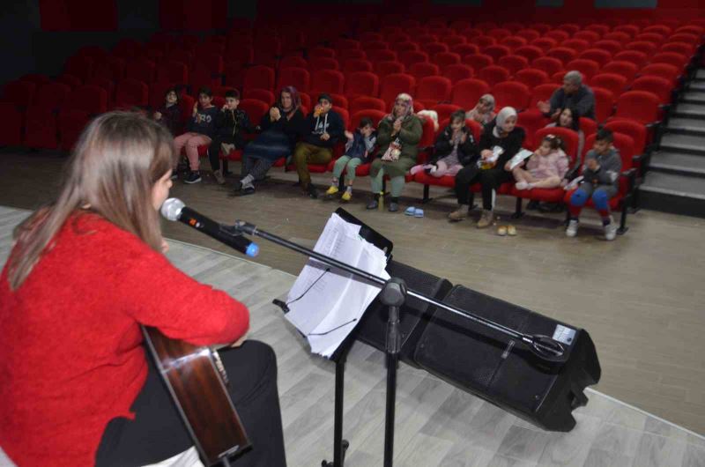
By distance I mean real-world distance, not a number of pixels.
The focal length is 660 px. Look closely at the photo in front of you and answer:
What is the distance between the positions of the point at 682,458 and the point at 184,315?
197 cm

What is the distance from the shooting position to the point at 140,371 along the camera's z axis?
1.53m

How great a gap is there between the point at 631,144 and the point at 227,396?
461 centimetres

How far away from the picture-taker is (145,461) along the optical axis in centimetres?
154

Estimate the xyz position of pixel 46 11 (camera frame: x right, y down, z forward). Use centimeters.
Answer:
(-451, -326, 970)

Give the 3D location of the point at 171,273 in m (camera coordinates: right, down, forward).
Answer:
(-0.37, 0.08, 1.34)

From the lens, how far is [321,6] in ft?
43.7

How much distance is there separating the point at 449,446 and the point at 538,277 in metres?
1.95

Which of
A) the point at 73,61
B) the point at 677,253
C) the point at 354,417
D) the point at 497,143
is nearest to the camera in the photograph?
the point at 354,417

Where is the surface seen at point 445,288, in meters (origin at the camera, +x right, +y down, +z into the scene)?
(0.39, 0.23, 2.75)

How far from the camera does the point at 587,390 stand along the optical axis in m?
2.82

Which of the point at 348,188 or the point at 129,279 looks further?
the point at 348,188

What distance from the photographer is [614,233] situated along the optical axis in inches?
193

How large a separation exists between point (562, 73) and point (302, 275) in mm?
5261

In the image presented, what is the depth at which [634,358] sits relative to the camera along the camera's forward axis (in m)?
3.21

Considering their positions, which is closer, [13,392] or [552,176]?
[13,392]

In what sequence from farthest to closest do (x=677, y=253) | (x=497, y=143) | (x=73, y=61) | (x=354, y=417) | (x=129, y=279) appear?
(x=73, y=61) > (x=497, y=143) > (x=677, y=253) > (x=354, y=417) > (x=129, y=279)

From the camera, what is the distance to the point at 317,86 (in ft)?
25.1

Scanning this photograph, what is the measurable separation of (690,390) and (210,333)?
96.0 inches

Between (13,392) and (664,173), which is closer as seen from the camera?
(13,392)

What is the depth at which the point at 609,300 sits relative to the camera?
3.84m

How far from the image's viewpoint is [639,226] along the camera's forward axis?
203 inches

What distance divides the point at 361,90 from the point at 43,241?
637cm
